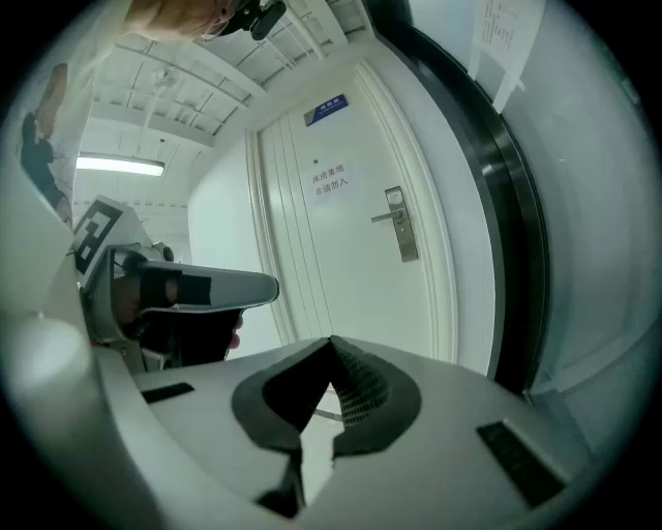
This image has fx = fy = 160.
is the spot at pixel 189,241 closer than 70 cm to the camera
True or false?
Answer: False
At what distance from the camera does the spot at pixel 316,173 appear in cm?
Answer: 83.7 cm
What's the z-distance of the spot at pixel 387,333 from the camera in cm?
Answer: 71.8 cm
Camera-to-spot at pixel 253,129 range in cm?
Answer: 103.1 cm
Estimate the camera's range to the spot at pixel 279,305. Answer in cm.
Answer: 99.8 cm
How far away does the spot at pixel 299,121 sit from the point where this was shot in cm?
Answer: 86.4 cm
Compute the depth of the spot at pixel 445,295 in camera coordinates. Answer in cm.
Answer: 55.5 cm
